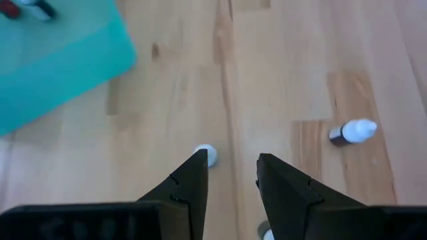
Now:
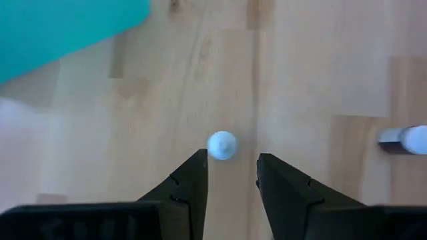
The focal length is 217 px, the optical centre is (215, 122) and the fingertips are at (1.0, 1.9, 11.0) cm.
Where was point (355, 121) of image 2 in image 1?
[308, 124]
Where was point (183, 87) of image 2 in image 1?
[169, 115]
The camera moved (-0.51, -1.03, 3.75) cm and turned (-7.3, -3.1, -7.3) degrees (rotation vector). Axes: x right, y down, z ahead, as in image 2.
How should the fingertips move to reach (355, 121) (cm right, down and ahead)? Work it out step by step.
Match in image 1: (308, 124)
Lens distortion: small
Corrected for the turn = (308, 124) rotated by (7.3, 3.1, 7.3) degrees = (323, 109)
Parallax in x = 323 − 355 = -32 px
Pixels from centre = 323 − 215 = 108 px
Depth = (focal length × move right − pixels from centre × move ahead) ÷ parallax = (217 × (-0.51) − 108 × 3.75) ÷ (-32) = (-110.67 − 405) ÷ (-32) = -515.67 ÷ (-32) = 16.1 cm
Right of the camera = (x − centre x) × depth ÷ focal length = (355 − 215) × 16.1 ÷ 217 = 10.4 cm
Down from the camera = (y − centre y) × depth ÷ focal length = (121 − 122) × 16.1 ÷ 217 = -0.1 cm
From the fingertips = (right, down, depth) − fingertips = (10.4, -0.1, 16.1) − (1.0, 1.9, 11.0) = (9.4, -2.0, 5.1) cm
If I closed now, would that point be between the fingertips? no
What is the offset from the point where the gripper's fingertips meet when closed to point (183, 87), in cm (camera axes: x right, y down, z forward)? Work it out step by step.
Match in image 1: (169, 115)
Lens distortion: small
Corrected for the turn = (169, 115) rotated by (7.3, 3.1, 7.3) degrees = (184, 82)
Parallax in y = 82 − 87 = -5 px, too small to triangulate
Estimated depth ≈ 17.3 cm
Right of the camera = (x − centre x) × depth ÷ focal length = (183 − 215) × 17.3 ÷ 217 = -2.6 cm
Down from the camera = (y − centre y) × depth ÷ focal length = (87 − 122) × 17.3 ÷ 217 = -2.8 cm
From the fingertips = (right, down, depth) − fingertips = (-2.6, -2.8, 17.3) − (1.0, 1.9, 11.0) = (-3.6, -4.7, 6.3) cm
If I closed now, would that point be between the fingertips? no
